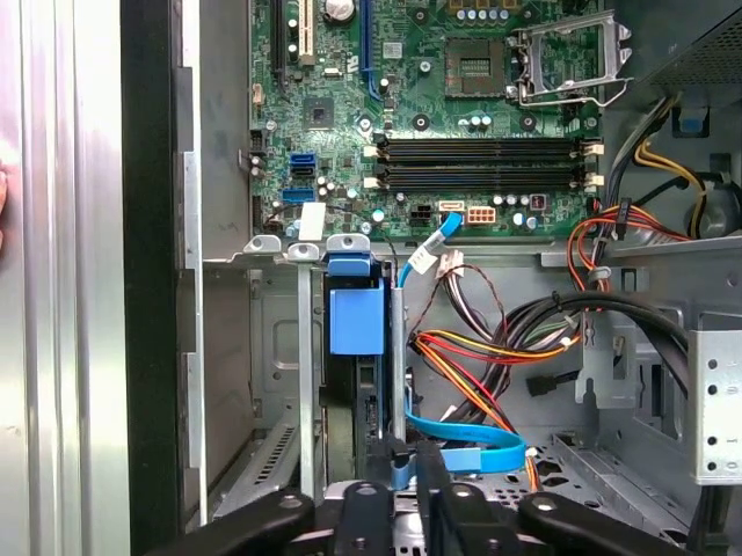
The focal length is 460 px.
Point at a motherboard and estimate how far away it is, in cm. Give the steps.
Location: (387, 116)
Opposite edges: (251, 119), (599, 119)
Apparent span = 599 - 251 = 348 px
Physical span ≈ 24.4 cm
Depth = focal length × physical span / apparent span = 460 × 24.4 / 348 = 32.3 cm
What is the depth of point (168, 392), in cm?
16.7
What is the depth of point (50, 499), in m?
0.347
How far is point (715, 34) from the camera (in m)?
0.228
